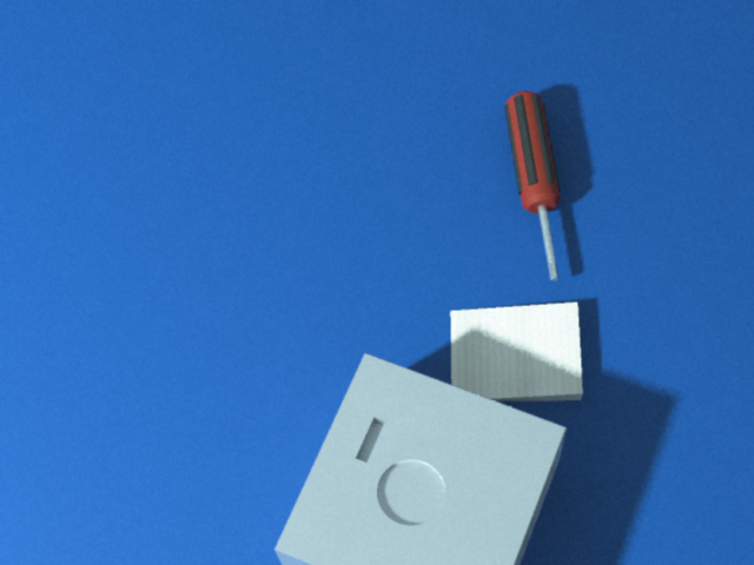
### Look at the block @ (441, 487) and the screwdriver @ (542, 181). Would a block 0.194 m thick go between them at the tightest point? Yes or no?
no

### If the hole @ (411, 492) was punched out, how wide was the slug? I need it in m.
0.034 m

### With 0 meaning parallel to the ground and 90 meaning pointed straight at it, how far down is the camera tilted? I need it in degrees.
64 degrees

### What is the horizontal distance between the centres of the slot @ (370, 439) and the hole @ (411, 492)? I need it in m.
0.034 m

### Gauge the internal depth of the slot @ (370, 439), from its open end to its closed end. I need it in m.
0.007 m

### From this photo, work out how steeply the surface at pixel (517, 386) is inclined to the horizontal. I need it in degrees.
8 degrees

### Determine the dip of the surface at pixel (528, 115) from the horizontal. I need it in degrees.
8 degrees

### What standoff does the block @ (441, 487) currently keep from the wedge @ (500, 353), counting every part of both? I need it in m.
0.010 m

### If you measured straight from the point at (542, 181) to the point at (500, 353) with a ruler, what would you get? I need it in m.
0.105 m

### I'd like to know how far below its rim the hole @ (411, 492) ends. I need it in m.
0.004 m

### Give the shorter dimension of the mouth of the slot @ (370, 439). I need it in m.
0.006 m

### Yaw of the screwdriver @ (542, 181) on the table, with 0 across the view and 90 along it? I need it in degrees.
85 degrees

